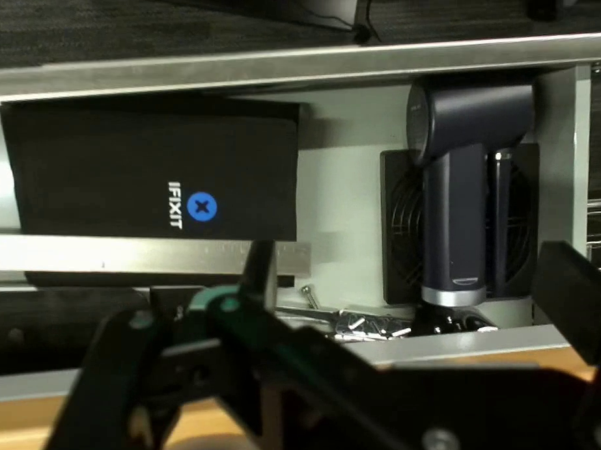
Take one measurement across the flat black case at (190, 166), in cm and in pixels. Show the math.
True size: about 19.4 cm
Edges: (10, 162), (296, 169)
Apparent size = sqrt((296 - 10)^2 + (169 - 162)^2) = 286 px
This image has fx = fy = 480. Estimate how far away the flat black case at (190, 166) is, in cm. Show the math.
Depth = focal length * true size / apparent size = 480 * 19.4 / 286 = 32.6 cm
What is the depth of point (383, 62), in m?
0.30
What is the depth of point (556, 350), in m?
0.29
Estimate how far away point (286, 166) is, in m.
0.34
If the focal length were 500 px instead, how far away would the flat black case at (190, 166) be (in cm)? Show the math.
Depth = focal length * true size / apparent size = 500 * 19.4 / 286 = 33.9 cm
